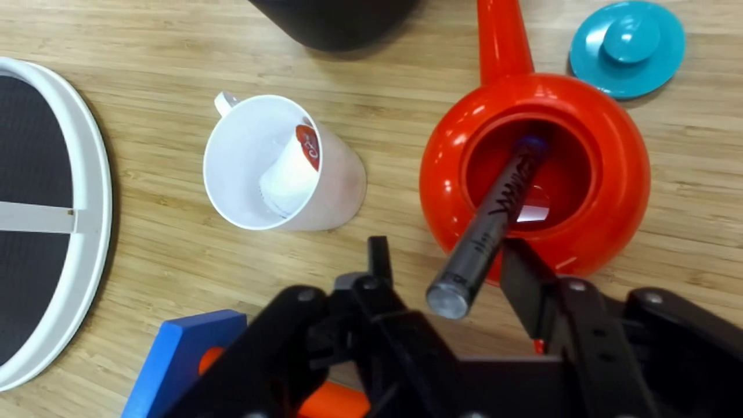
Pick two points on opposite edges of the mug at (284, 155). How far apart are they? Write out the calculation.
Physical size: about 6.9 cm
Opposite edges: (282, 229), (287, 99)
Size in pixels = sqrt((287 - 282)^2 + (229 - 99)^2) = 130 px
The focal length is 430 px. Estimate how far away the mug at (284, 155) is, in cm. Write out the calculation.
Distance = focal length * physical size / size in pixels = 430 * 6.9 / 130 = 22.8 cm
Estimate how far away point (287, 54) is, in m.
0.323
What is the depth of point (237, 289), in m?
0.318
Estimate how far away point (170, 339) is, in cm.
22.2
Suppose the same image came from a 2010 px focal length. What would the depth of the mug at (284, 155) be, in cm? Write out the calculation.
Distance = focal length * physical size / size in pixels = 2010 * 6.9 / 130 = 106.7 cm
